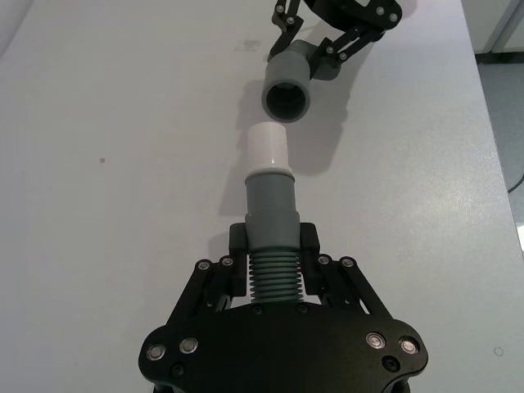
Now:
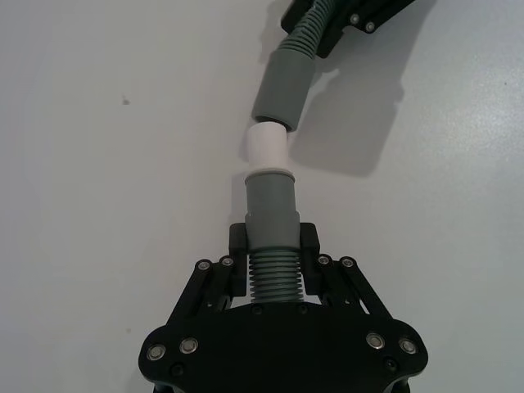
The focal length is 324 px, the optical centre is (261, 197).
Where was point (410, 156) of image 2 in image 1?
[328, 202]
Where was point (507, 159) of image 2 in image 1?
[398, 203]
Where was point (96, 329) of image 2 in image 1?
[42, 364]
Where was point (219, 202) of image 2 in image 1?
[174, 241]
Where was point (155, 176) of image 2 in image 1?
[121, 220]
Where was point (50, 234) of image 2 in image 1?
[12, 273]
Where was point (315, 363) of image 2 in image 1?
on the gripper
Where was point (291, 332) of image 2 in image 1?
on the gripper
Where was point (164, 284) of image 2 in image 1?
[117, 315]
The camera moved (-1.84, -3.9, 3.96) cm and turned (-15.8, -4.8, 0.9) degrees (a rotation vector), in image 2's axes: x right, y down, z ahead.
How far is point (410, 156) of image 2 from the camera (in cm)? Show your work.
Match in image 1: (328, 202)
Lens distortion: small
With the camera's turn undone = (328, 202) rotated by (15.8, 4.8, -0.9) degrees = (359, 108)
Shift in x = 359 - 410 = -51 px
Pixels from centre = 359 - 261 = 98 px
Depth = (focal length · move right - pixels from centre · move ahead) / shift = (324 · (-1.84) - 98 · 3.96) / (-51) = (-596.16 - 388.08) / (-51) = -984.24 / (-51) = 19.3 cm
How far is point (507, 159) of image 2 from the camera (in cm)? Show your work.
Match in image 1: (398, 203)
Lens distortion: small
With the camera's turn undone = (398, 203) rotated by (15.8, 4.8, -0.9) degrees = (436, 107)
Shift in x = 436 - 507 = -71 px
Pixels from centre = 436 - 261 = 175 px
Depth = (focal length · move right - pixels from centre · move ahead) / shift = (324 · (-1.84) - 175 · 3.96) / (-71) = (-596.16 - 693) / (-71) = -1289.16 / (-71) = 18.2 cm
